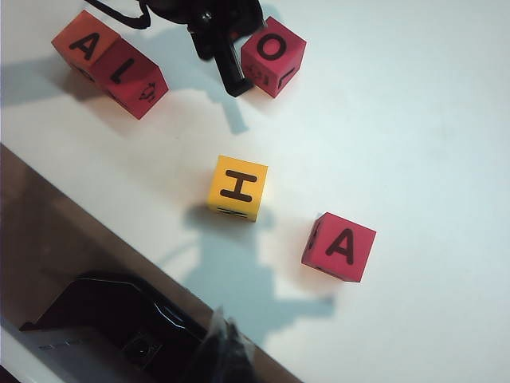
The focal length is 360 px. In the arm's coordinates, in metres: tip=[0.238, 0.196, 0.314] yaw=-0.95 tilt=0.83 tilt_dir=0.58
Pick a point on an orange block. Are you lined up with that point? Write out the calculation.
Orange block: at (85, 39)
Where the gripper would land if lowered straight down: (240, 302)
Error right in the image ≈ -0.171 m
Error up in the image ≈ 0.263 m
Image right, in the arm's axes = (cos(yaw), sin(yaw)) = (cos(-0.95), sin(-0.95)) = (0.582, -0.813)
Image up, in the arm's axes = (-sin(yaw), cos(yaw)) = (0.813, 0.582)
Move = error right × image right + error up × image up = -0.171 × (0.582, -0.813) + 0.263 × (0.813, 0.582) = (0.114, 0.292) m
New position = tip + move = (0.238, 0.196) + (0.114, 0.292) = (0.352, 0.488) m
Length of the move = √(0.114² + 0.292²) = 0.313 m
Lined up (within 0.02 m)? 0.313 ≥ 0.02, so no
